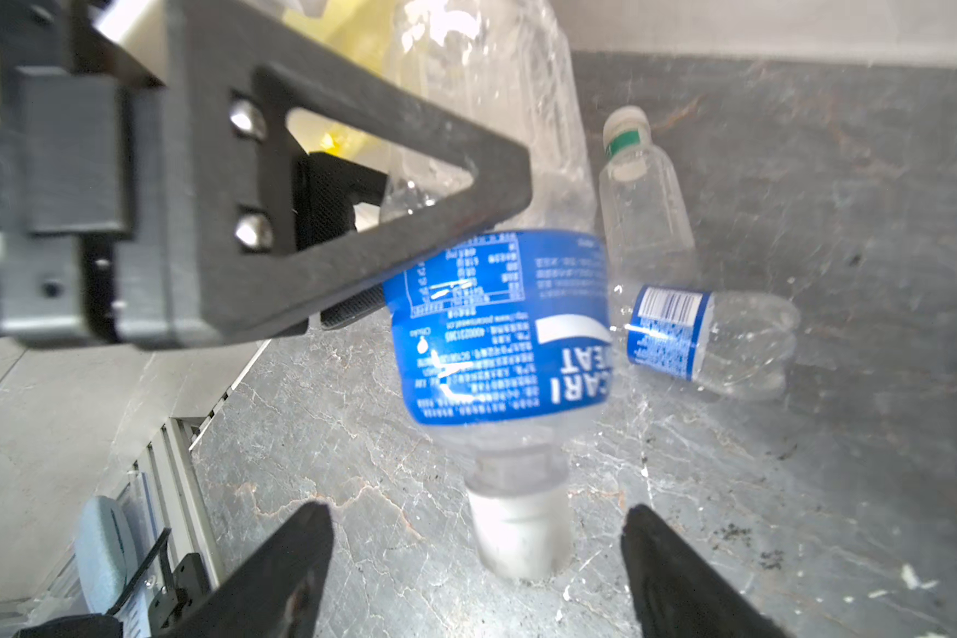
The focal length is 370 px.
For a robot that picked up the plastic bottle at pixel (713, 345), which way would it carry it to reach the blue label at pixel (502, 333), left or right in the frame? left
Which is it for the plastic bottle at pixel (713, 345) to reach the blue label at pixel (502, 333): farther from the camera, or closer to it? closer
